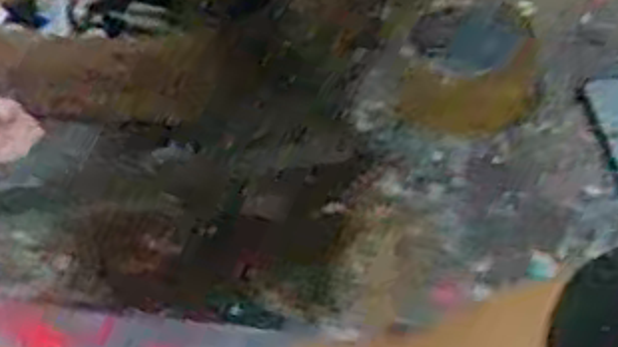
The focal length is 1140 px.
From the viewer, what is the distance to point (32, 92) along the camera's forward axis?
0.834m

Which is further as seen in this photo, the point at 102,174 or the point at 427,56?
the point at 427,56

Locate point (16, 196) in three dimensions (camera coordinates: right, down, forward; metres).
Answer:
(-0.214, 0.017, 0.823)

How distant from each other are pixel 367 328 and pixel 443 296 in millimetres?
57

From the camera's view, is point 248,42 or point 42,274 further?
point 248,42

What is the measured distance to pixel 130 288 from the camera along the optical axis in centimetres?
77.6

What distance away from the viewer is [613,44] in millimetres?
938

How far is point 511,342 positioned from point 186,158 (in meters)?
0.431

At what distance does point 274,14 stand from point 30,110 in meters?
0.203

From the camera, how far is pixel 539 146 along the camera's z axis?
32.76 inches

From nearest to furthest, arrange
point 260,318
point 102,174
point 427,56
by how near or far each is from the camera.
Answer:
1. point 260,318
2. point 102,174
3. point 427,56

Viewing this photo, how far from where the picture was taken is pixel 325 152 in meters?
0.821

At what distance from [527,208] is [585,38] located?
20.2 cm

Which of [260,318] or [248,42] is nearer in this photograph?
[260,318]

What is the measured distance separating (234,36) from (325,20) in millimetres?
74

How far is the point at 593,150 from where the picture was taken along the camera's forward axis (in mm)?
829

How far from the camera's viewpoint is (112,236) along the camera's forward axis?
2.618 ft

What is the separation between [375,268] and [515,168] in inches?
5.25

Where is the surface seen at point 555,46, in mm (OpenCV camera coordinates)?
(196, -101, 934)

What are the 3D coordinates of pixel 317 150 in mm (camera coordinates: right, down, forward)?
(6, -16, 820)

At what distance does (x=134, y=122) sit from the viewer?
843 mm

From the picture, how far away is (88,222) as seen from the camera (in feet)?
2.656

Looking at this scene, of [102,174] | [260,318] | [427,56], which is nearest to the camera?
[260,318]
